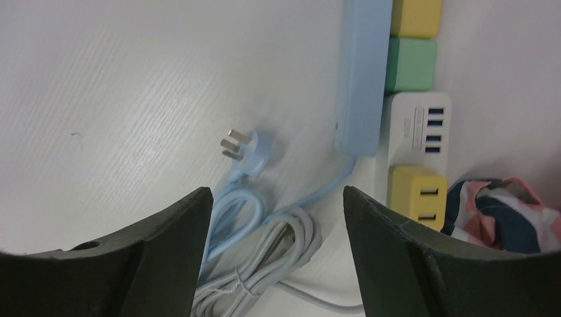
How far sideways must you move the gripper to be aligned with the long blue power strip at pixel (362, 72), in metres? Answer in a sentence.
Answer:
For the fingers to line up with the long blue power strip at pixel (362, 72), the hand should shift 0.063 metres right.
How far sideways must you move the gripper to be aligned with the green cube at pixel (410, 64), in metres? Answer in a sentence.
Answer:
For the fingers to line up with the green cube at pixel (410, 64), the hand should shift 0.105 metres right.
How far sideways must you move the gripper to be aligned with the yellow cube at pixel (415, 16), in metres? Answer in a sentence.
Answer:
For the fingers to line up with the yellow cube at pixel (415, 16), the hand should shift 0.106 metres right.
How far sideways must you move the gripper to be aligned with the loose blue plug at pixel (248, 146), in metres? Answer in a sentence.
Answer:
For the fingers to line up with the loose blue plug at pixel (248, 146), the hand should shift 0.024 metres left.
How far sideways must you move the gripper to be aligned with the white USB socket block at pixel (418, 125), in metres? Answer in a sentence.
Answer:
For the fingers to line up with the white USB socket block at pixel (418, 125), the hand should shift 0.113 metres right.
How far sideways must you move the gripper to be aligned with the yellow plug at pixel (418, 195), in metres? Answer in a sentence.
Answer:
For the fingers to line up with the yellow plug at pixel (418, 195), the hand should shift 0.095 metres right.
